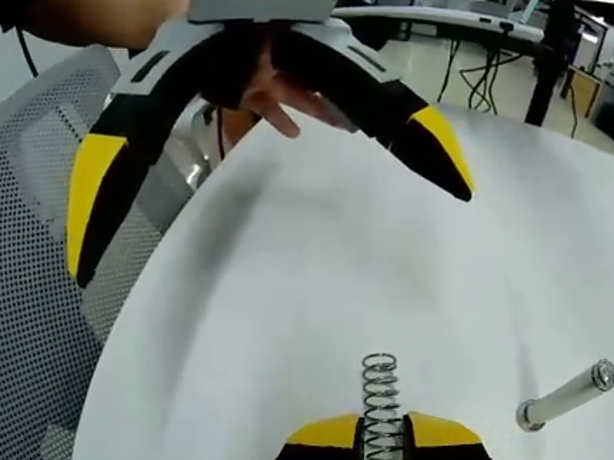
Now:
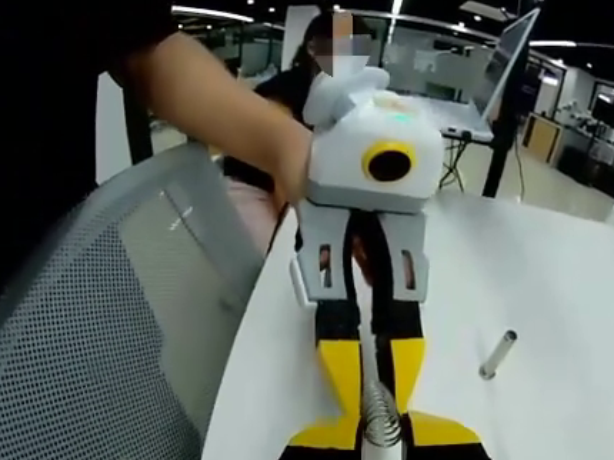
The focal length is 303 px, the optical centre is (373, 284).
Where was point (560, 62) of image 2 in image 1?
[601, 19]
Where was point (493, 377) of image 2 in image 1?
[545, 425]
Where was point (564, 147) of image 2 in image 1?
[604, 104]
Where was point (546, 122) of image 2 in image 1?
[585, 76]
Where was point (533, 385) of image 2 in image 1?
[607, 435]
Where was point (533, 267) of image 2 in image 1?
[602, 220]
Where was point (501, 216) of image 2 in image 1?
[553, 147]
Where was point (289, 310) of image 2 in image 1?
[194, 270]
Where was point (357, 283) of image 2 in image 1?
[318, 222]
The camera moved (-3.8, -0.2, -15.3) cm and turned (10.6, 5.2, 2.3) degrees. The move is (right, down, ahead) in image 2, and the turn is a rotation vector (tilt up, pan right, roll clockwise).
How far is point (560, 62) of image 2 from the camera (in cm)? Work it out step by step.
Match in image 1: (601, 19)
Lens distortion: too large to triangulate
Depth by eye ≈ 382.6 cm
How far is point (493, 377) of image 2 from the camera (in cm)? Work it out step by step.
Match in image 1: (545, 425)
Lens distortion: too large to triangulate
Depth by eye ≈ 26.6 cm
